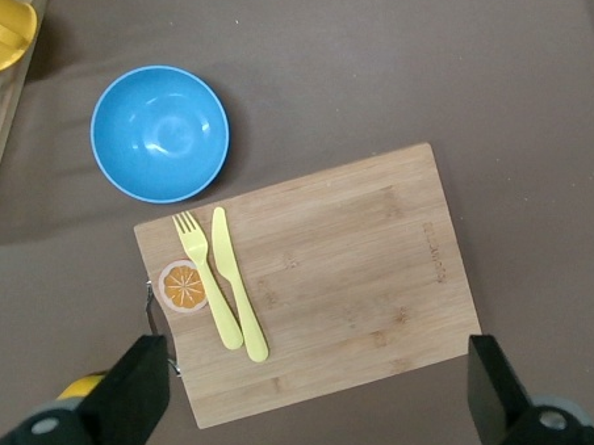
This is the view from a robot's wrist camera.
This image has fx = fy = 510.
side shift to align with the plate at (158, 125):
Left: 8 inches
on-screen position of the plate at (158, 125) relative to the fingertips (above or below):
Above
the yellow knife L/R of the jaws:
Left
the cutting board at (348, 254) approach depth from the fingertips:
15 inches
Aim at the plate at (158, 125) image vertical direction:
Up
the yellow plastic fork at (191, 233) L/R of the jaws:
Left
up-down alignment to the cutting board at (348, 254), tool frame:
Down: 3 inches
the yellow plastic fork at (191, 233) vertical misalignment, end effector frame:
Down: 2 inches
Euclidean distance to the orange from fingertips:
17 inches
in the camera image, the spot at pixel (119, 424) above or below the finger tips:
Below
